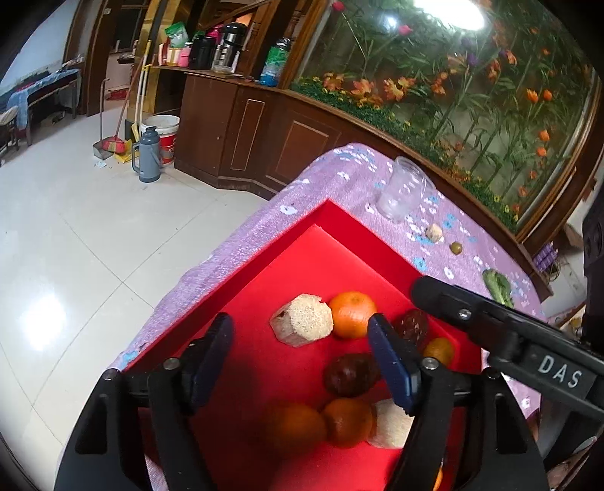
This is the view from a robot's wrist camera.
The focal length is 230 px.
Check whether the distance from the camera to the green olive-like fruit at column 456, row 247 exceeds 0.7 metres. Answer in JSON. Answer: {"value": false}
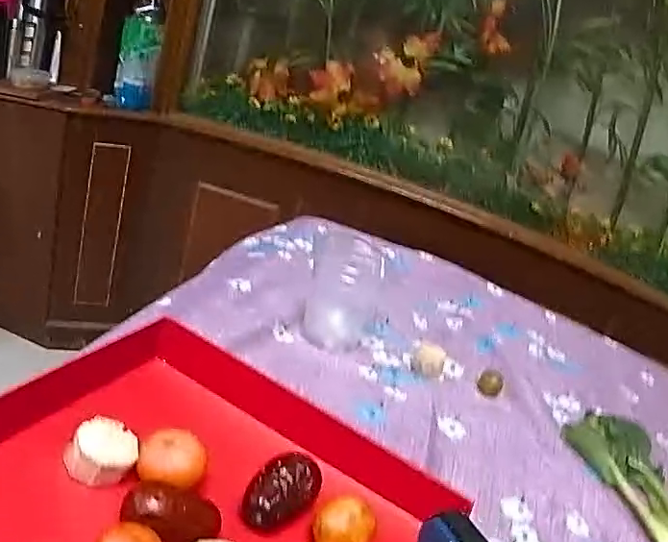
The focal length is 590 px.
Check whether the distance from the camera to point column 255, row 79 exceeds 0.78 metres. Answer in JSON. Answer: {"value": true}
